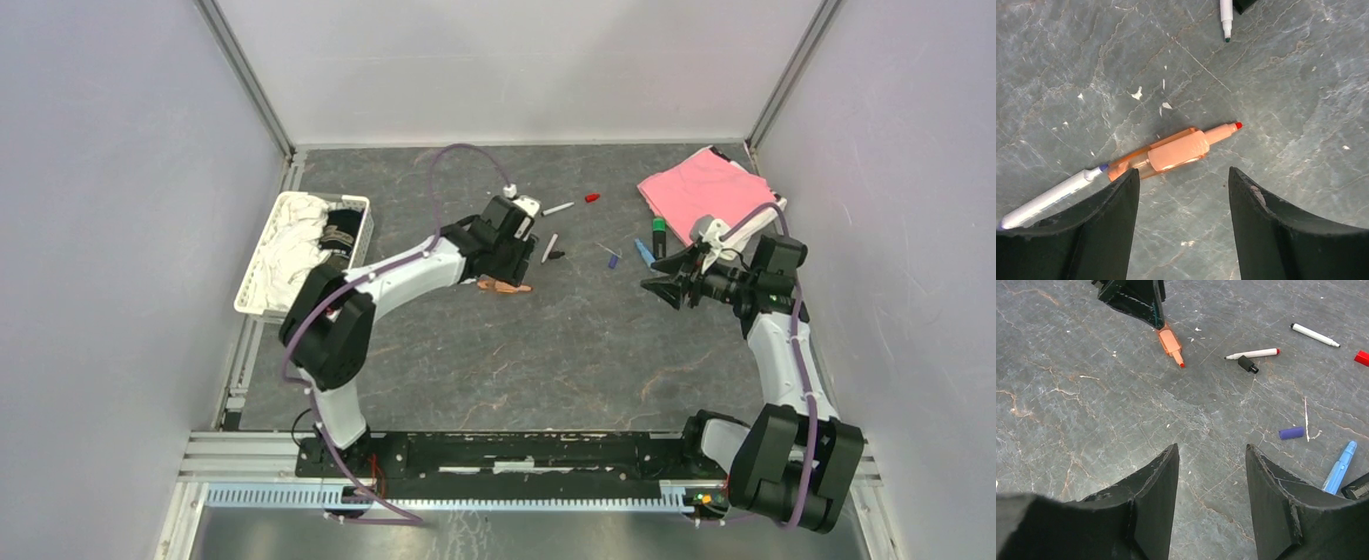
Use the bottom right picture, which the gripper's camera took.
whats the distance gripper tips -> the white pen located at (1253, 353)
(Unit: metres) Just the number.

0.272

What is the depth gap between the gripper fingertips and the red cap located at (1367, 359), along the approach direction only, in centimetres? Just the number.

22.4

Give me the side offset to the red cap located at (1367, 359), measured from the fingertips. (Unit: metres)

0.227 to the right

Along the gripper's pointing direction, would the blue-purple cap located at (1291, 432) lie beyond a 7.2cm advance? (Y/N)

Y

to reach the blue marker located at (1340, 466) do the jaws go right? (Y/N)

Y

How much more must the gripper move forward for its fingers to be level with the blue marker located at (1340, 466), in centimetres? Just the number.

6.0

